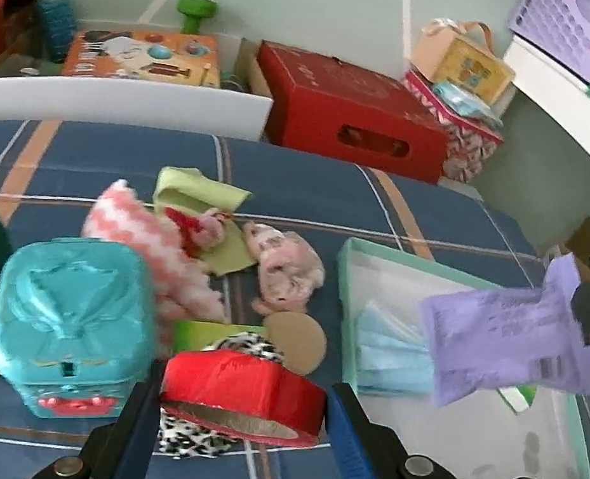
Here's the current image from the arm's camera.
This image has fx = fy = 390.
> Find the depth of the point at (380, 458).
The depth is 78 mm.
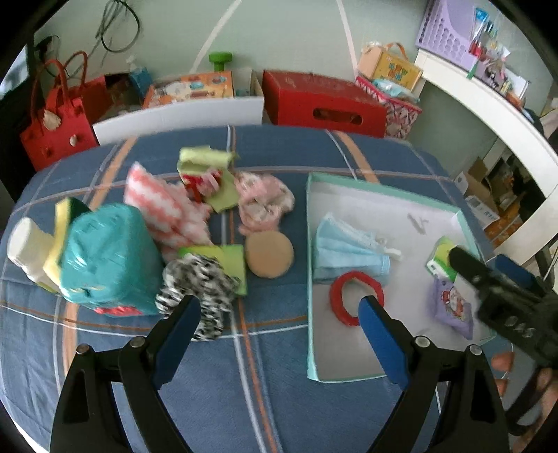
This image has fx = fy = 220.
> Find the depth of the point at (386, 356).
The depth is 72 mm.
